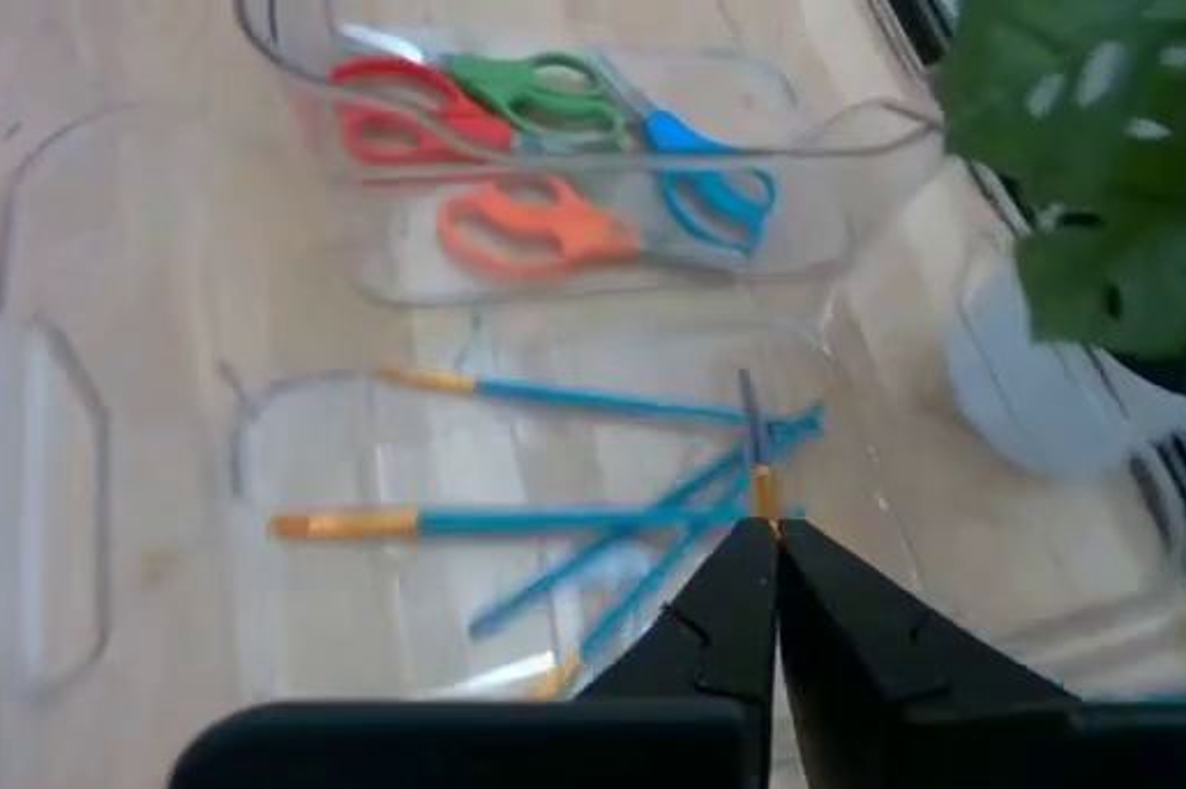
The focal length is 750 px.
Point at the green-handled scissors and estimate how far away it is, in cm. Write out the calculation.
Pixel: (548, 93)
Opposite edges: (457, 82), (615, 105)
Apparent size = √((615 − 457)² + (105 − 82)²) = 160 px
Real size ≈ 7.0 cm
Depth = focal length × real size / apparent size = 750 × 7.0 / 160 = 32.8 cm
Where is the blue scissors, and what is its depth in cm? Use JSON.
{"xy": [723, 220], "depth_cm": 33.8}
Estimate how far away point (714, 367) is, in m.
0.305
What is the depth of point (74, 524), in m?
0.217
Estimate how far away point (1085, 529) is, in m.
0.321
